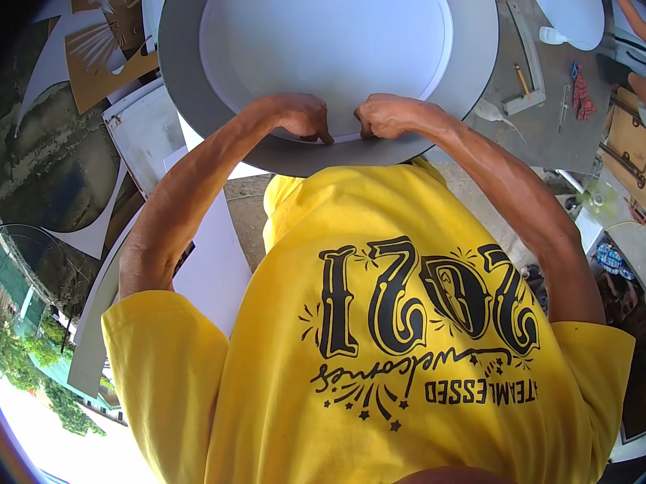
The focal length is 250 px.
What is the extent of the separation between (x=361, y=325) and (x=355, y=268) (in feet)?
0.145

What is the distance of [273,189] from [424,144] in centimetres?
26.7

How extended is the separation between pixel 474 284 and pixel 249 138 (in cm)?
27.3

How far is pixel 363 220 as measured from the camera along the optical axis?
23.1 cm

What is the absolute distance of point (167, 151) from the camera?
0.966 metres

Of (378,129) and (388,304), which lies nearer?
(388,304)

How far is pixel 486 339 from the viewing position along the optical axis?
144 mm

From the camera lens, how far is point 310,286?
18.7 cm

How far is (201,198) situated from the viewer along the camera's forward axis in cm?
23.7

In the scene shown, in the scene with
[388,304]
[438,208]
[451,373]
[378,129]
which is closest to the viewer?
[451,373]

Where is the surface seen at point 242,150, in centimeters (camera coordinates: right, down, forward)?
(-9.4, -10.5, 26.2)

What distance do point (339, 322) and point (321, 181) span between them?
171 millimetres

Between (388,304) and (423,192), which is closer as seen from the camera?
(388,304)

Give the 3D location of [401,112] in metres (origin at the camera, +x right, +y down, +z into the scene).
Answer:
(0.094, -0.161, 0.267)

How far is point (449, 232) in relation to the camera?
218mm

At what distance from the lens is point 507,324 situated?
148 millimetres

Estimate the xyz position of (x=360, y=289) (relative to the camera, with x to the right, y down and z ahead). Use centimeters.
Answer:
(2.7, 3.5, 18.0)

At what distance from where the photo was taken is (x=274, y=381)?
0.458 ft

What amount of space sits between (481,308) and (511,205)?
139 millimetres

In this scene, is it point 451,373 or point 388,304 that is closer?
point 451,373

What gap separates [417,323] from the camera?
153mm

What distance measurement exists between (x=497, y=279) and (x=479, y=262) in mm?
24

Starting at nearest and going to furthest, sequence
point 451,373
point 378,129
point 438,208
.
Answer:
point 451,373, point 438,208, point 378,129
